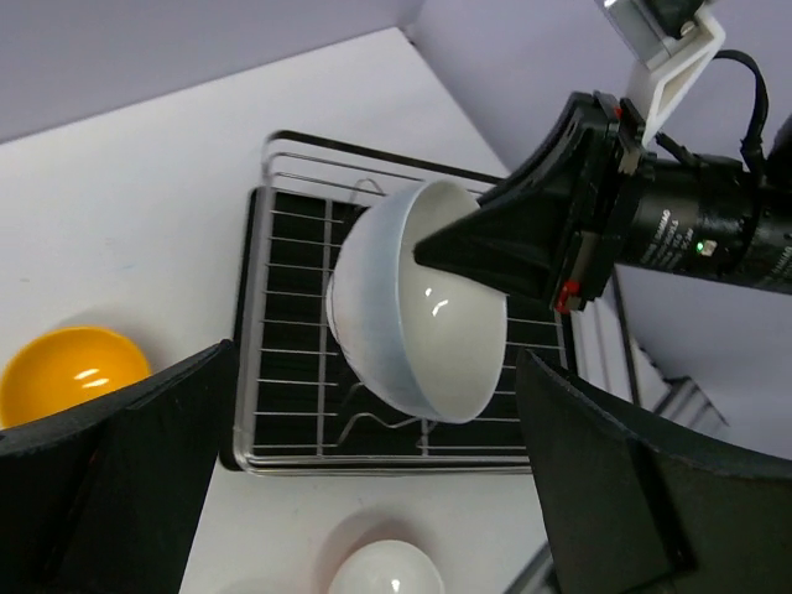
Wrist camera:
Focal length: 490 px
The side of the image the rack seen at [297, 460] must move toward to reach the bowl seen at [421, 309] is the right.
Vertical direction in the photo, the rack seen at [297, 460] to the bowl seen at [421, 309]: up.
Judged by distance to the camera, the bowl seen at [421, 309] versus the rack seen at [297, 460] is closer.
